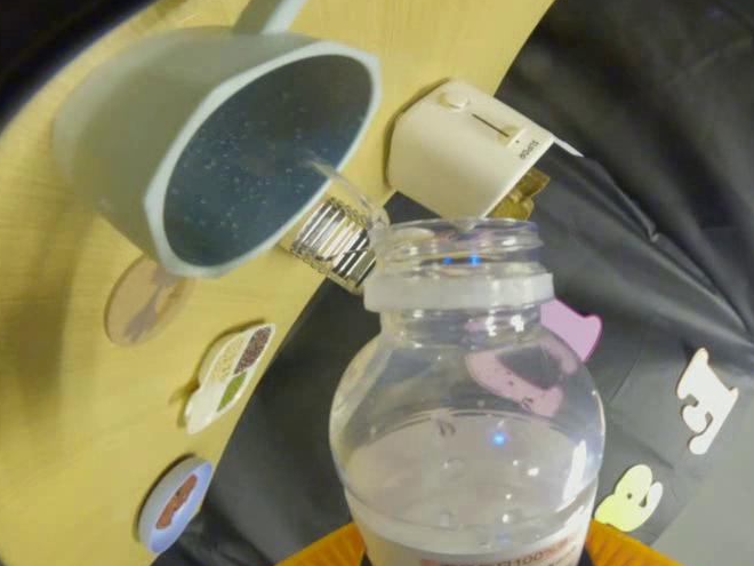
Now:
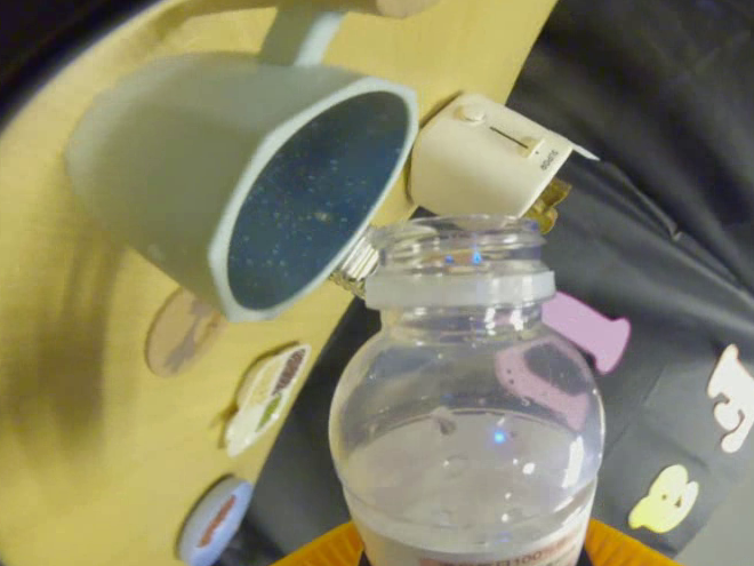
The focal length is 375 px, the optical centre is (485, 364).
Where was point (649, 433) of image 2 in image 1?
[616, 432]
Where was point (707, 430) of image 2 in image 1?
[675, 431]
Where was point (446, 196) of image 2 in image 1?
[423, 181]
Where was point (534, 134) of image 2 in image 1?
[515, 123]
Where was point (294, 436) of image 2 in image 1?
[257, 418]
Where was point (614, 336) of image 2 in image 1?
[585, 333]
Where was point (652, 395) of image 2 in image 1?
[620, 394]
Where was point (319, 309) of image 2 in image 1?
[287, 287]
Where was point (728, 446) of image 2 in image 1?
[695, 448]
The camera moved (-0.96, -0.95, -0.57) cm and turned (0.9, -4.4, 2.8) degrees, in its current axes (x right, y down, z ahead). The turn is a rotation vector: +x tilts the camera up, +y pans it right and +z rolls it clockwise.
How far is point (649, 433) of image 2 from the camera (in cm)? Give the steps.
Match in image 1: (616, 432)
Lens distortion: too large to triangulate
Depth by eye ~ 96.2 cm
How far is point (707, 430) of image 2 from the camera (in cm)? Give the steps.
Match in image 1: (675, 431)
Lens distortion: too large to triangulate
Depth by eye ~ 104.0 cm
